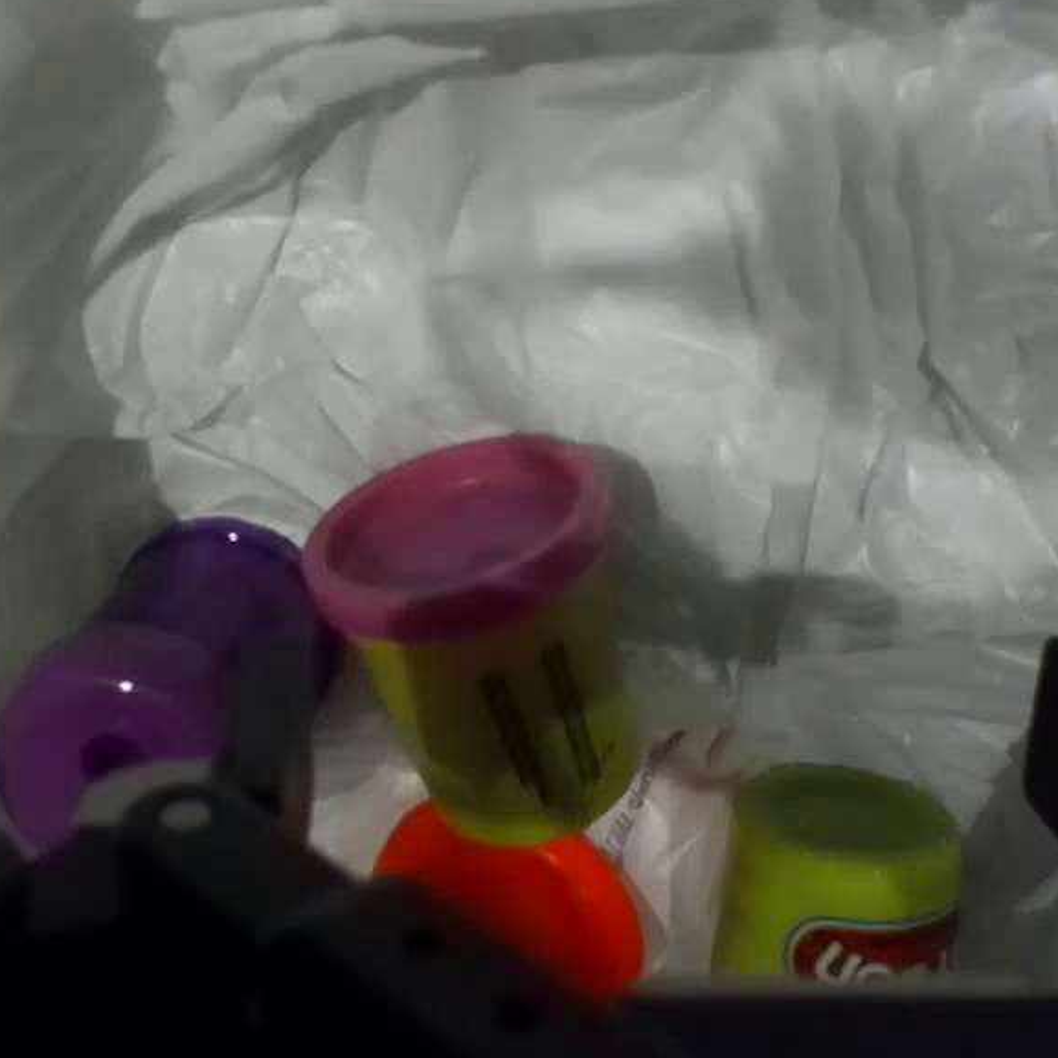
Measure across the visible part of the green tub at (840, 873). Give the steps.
True size ≈ 3.8 cm
Opposite edges: (725, 866), (962, 882)
Size in pixels = √((962 - 725)² + (882 - 866)²) = 238 px
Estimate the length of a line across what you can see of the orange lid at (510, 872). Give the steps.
True size ≈ 4.9 cm
Opposite edges: (404, 814), (644, 947)
Size in pixels = √((644 - 404)² + (947 - 814)²) = 274 px
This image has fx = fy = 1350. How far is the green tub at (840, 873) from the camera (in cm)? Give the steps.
Depth = focal length × true size / size in pixels = 1350 × 3.8 / 238 = 21.6 cm
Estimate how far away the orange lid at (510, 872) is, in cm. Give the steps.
Depth = focal length × true size / size in pixels = 1350 × 4.9 / 274 = 24.1 cm
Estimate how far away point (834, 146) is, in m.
0.20
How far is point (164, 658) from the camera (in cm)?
20.8
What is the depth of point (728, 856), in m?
0.24
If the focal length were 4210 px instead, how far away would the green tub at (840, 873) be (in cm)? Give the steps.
Depth = focal length × true size / size in pixels = 4210 × 3.8 / 238 = 67.2 cm
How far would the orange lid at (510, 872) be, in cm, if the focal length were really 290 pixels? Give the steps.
Depth = focal length × true size / size in pixels = 290 × 4.9 / 274 = 5.2 cm
